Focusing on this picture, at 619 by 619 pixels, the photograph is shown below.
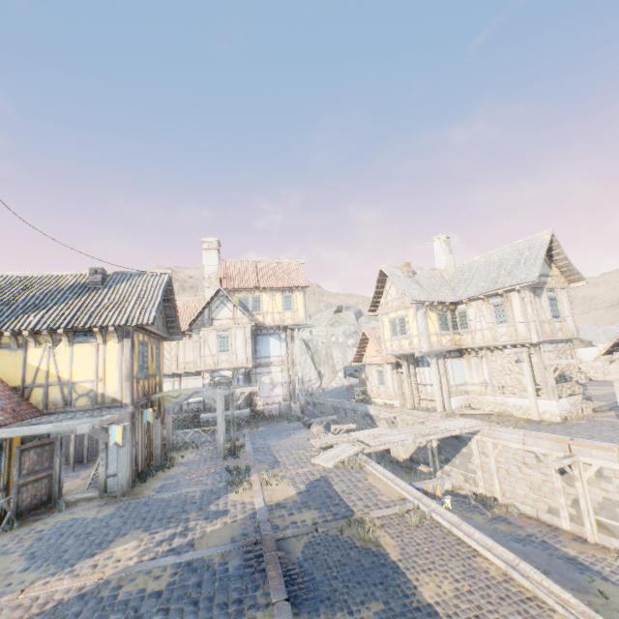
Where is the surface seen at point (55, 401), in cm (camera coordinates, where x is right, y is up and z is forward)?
(-885, -322, 1079)

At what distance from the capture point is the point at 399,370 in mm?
23766

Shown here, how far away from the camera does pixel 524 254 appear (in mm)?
17547

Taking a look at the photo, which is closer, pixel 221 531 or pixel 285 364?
pixel 221 531

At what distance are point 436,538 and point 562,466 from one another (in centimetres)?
772

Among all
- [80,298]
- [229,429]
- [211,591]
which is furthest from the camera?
[229,429]

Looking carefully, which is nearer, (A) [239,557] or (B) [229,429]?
(A) [239,557]

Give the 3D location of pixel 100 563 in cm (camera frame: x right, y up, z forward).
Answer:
(-464, -562, 685)

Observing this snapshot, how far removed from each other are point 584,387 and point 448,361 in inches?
580

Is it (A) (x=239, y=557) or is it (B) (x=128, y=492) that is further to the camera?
(B) (x=128, y=492)

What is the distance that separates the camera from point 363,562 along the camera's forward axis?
20.3 ft

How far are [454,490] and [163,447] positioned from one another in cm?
1554

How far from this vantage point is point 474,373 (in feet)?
65.2

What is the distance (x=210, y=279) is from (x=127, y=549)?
795 inches

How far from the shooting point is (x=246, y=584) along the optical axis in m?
5.79

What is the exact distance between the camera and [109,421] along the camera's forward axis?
9.41 metres

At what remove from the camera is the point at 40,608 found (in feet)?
18.5

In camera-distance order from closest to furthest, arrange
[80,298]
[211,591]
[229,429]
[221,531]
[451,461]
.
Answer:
[211,591]
[221,531]
[80,298]
[451,461]
[229,429]

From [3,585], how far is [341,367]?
170 ft

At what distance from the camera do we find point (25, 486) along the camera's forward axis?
31.4ft

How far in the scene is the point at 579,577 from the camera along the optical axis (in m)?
9.58

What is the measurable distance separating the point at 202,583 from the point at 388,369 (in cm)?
2082

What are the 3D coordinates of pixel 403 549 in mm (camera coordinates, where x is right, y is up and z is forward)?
(1970, -5020, 6465)
